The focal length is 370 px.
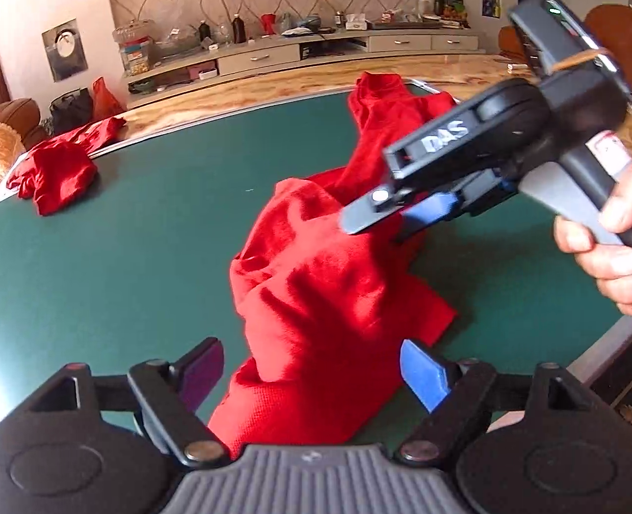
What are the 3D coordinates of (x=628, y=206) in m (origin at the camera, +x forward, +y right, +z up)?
(0.121, 0.141, 0.022)

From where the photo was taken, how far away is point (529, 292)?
237 mm

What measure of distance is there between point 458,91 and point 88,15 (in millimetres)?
2093

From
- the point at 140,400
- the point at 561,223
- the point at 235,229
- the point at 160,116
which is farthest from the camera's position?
the point at 160,116

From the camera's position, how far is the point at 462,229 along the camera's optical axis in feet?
0.97

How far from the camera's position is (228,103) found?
0.66 m

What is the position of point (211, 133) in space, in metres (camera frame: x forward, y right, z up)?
(0.490, -0.149, 0.175)

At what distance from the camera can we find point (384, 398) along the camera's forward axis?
188mm

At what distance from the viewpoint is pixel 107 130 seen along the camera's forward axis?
58.6 cm

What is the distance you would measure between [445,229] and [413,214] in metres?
0.10

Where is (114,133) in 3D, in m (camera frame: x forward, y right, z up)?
(0.601, -0.385, 0.235)

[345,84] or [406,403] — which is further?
[345,84]

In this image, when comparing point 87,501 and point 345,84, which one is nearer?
point 87,501

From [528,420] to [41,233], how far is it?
18.38 inches

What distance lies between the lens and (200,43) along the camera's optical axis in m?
1.80

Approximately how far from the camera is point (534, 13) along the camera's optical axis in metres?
0.14

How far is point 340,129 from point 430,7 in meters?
2.55

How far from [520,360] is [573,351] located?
0.143ft

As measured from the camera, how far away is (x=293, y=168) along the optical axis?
391mm

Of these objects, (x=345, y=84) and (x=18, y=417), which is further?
(x=345, y=84)

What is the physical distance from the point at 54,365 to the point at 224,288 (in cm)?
14.8

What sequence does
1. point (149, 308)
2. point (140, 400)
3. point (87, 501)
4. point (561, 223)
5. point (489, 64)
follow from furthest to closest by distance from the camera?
point (489, 64) > point (149, 308) > point (561, 223) > point (140, 400) > point (87, 501)

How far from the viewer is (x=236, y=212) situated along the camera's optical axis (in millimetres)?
337
